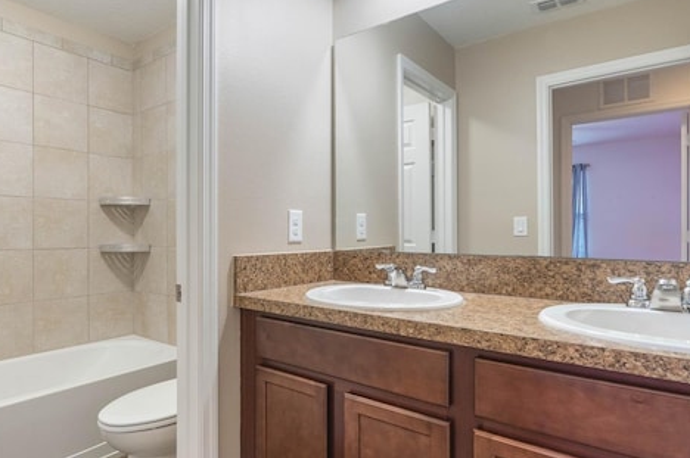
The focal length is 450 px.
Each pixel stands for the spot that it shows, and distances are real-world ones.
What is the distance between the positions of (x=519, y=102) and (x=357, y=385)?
1.10 meters

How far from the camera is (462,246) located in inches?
65.1

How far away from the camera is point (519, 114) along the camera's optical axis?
1594 mm

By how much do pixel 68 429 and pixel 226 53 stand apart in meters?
1.80

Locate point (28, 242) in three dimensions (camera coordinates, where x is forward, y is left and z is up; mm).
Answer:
(2347, 1763, -74)

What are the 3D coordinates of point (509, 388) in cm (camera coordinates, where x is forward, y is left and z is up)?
(99, -35, -34)

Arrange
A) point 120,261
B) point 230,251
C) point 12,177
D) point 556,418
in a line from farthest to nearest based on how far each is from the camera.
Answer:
point 120,261
point 12,177
point 230,251
point 556,418

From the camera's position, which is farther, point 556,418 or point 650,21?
point 650,21

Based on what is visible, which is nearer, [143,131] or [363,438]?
[363,438]

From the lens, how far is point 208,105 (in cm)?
137

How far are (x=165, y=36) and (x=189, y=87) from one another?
1650mm

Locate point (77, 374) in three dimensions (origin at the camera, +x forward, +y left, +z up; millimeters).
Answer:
(2506, 1580, -860)

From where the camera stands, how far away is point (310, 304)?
1.29 meters

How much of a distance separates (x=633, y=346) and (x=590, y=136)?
2.72 feet

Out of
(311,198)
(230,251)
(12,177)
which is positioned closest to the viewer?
(230,251)

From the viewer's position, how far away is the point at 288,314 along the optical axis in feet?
4.35

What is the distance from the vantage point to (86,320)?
2.60 m

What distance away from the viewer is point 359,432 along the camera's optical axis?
3.97 feet

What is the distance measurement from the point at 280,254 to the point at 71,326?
5.69 feet

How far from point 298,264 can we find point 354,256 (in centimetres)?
27

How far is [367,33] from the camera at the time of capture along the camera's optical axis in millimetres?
1857

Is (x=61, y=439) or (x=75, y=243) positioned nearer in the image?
(x=61, y=439)

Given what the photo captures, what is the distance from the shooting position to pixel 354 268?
1.85 metres
